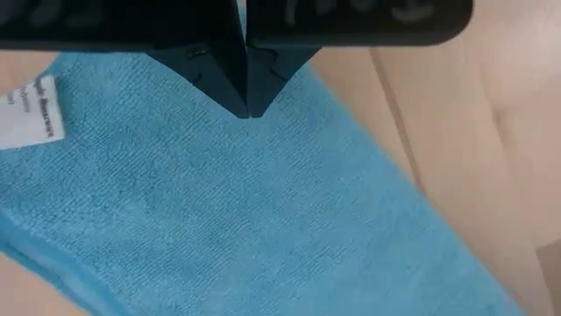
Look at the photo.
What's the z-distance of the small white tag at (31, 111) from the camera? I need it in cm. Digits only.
11.4

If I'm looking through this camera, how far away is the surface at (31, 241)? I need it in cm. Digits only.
12.2

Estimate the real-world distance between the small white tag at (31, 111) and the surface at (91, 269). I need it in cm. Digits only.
7.1

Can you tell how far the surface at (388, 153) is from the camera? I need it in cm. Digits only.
12.8

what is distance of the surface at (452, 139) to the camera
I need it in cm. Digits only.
13.0

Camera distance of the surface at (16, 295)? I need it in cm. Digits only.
13.5

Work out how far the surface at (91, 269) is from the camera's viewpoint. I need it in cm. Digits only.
12.6

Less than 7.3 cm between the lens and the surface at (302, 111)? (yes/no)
No.

